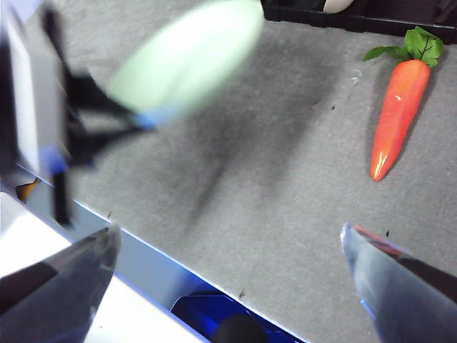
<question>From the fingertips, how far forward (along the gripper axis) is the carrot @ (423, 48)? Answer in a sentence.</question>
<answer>The axial distance from the jaws to the carrot @ (423, 48) is 278 mm.</answer>
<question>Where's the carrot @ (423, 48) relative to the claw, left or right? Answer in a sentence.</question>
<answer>Compared with the jaws, the carrot @ (423, 48) is off to the right.</answer>
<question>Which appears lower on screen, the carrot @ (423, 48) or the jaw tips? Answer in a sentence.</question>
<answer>The jaw tips are lower in the shot.</answer>
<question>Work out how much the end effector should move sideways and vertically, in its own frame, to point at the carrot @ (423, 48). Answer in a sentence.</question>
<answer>The sideways and vertical offset from the gripper's axis to the carrot @ (423, 48) is 216 mm to the right and 69 mm up.</answer>
